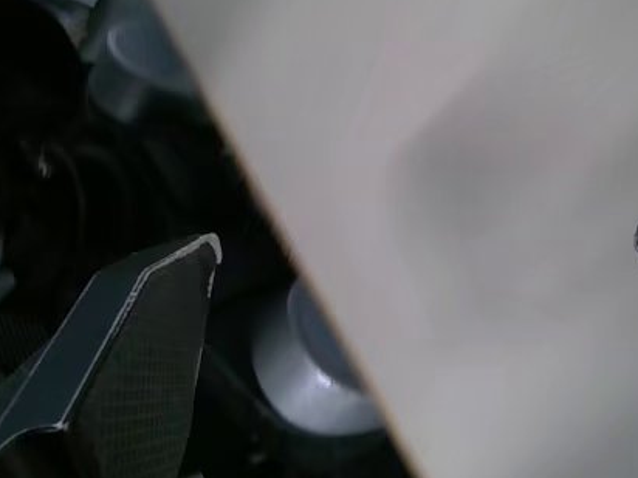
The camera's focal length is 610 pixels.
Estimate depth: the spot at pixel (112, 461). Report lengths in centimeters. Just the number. 6.8
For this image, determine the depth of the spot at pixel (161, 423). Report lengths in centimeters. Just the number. 8.1
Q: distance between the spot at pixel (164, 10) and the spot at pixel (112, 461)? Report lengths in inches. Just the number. 9.0
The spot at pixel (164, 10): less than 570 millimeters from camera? yes
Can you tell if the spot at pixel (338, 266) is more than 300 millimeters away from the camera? no
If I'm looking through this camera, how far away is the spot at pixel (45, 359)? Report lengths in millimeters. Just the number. 68
